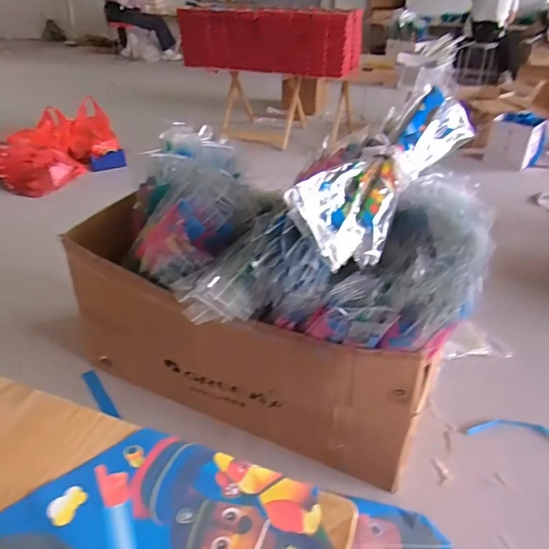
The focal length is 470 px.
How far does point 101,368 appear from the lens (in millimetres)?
1437

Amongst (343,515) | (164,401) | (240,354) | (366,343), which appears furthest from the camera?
(164,401)

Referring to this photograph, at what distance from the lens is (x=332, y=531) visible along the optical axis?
552mm

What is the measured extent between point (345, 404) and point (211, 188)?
1.803 ft

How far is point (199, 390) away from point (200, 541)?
0.74 meters

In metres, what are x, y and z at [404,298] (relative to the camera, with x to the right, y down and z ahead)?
(0.219, 0.040, 0.791)

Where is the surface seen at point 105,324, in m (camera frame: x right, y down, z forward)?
(-0.478, 0.142, 1.324)

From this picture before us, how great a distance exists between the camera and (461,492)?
3.818 feet

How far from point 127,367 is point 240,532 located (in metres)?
0.93

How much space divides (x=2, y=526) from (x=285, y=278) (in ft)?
1.79

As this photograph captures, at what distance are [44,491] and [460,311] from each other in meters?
0.65

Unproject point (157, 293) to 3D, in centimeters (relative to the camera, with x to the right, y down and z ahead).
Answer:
(-26.6, 4.3, 106.5)

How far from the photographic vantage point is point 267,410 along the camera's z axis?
3.882 ft

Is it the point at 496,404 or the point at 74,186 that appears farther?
the point at 74,186

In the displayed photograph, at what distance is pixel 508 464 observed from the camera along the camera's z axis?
121.9cm

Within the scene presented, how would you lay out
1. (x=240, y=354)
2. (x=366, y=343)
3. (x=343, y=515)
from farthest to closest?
(x=240, y=354)
(x=366, y=343)
(x=343, y=515)

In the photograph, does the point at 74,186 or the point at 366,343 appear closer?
the point at 366,343

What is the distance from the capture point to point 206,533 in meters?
0.55

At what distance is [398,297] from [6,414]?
2.101ft

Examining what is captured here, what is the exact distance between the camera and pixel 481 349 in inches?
59.07

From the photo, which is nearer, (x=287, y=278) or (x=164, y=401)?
(x=287, y=278)

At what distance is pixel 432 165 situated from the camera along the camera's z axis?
1083 mm

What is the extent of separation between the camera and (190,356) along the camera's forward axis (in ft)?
3.90
